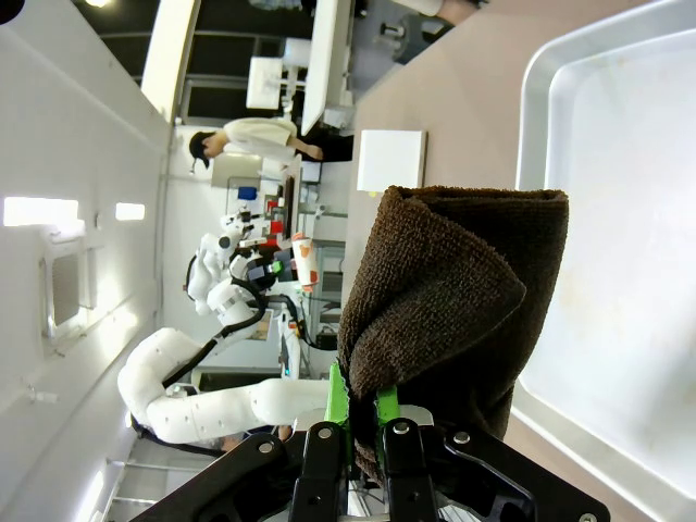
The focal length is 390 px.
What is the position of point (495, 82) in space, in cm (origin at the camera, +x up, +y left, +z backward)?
(23.4, -18.5, -43.9)

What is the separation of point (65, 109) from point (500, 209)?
10.289ft

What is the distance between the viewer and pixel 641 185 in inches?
9.54

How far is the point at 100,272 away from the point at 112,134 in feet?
4.272

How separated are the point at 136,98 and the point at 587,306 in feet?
15.046

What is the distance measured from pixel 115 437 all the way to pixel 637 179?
419.2cm

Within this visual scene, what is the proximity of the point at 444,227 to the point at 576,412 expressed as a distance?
0.289 metres

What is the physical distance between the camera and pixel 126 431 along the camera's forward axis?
3.464 metres

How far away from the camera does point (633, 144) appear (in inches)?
9.70

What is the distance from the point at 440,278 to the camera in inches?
4.38

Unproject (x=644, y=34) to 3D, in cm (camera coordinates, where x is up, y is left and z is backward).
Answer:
(18.5, -23.5, -20.9)

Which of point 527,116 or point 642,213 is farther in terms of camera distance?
point 527,116

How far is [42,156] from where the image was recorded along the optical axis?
198.0 centimetres

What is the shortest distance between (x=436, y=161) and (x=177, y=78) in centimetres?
526.2

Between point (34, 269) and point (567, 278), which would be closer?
point (567, 278)

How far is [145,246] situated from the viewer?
444.3 cm

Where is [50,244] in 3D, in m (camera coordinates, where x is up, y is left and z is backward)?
(0.164, 2.051, -2.192)

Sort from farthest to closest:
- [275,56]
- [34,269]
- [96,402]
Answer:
[275,56] → [96,402] → [34,269]

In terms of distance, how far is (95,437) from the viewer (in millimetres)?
2698

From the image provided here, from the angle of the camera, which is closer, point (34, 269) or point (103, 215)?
point (34, 269)

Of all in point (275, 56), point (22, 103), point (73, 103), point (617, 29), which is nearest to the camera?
point (617, 29)

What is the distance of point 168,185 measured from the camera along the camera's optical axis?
16.459 ft

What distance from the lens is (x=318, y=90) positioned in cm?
187.2
